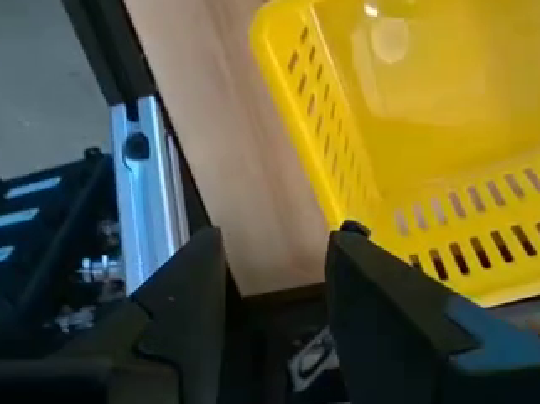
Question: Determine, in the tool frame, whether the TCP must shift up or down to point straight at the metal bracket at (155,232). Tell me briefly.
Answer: It's down in the gripper's frame.

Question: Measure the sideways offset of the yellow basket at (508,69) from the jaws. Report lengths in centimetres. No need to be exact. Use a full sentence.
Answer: The left/right gap between the gripper fingers and the yellow basket at (508,69) measures 9 cm right.

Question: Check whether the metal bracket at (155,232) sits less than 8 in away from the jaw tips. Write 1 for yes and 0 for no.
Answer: 1

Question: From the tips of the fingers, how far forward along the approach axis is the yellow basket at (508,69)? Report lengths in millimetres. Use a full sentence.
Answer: The approach-axis offset between the TCP and the yellow basket at (508,69) is 97 mm.

